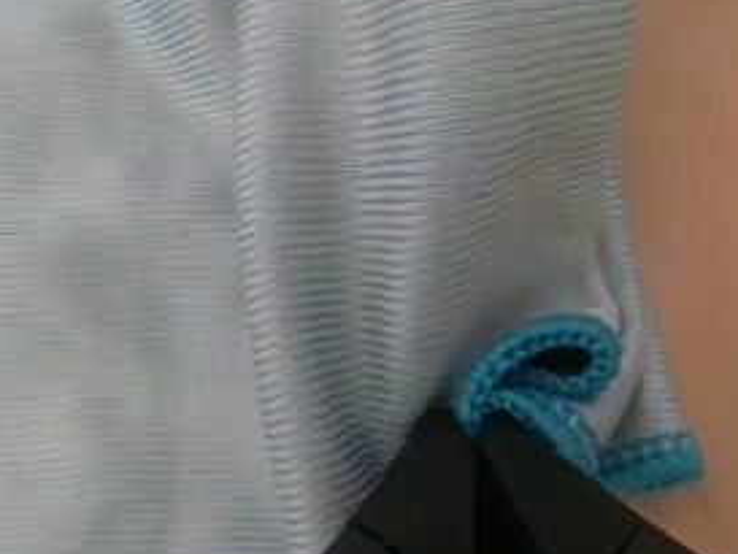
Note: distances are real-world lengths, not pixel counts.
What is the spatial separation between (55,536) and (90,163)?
0.178ft

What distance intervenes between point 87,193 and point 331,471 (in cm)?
5.8

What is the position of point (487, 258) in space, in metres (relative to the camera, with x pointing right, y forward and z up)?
(0.014, 0.105, 0.002)

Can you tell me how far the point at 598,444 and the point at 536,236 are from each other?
0.028m

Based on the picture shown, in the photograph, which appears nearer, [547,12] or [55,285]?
[547,12]

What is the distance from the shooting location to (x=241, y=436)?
12.1 centimetres

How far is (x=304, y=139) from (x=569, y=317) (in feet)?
0.129

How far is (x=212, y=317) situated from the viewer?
0.127 metres

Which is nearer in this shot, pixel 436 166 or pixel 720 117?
pixel 436 166

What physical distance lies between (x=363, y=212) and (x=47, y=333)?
0.175 feet

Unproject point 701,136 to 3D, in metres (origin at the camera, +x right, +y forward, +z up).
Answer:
(0.051, 0.134, 0.022)

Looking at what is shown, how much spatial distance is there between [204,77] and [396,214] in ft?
0.164

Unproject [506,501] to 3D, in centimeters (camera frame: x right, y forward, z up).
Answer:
(1.3, 8.1, -2.1)

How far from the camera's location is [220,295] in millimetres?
128

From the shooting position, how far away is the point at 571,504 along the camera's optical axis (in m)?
0.077

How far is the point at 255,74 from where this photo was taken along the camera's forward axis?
0.354ft

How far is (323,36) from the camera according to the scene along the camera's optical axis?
105 mm

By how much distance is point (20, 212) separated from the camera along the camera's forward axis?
5.14 inches

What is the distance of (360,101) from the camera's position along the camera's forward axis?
0.338 ft

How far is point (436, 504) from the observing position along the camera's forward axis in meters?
0.078

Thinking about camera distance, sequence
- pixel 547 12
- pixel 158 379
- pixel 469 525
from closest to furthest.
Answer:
1. pixel 469 525
2. pixel 547 12
3. pixel 158 379

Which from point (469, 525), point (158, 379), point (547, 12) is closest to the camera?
point (469, 525)
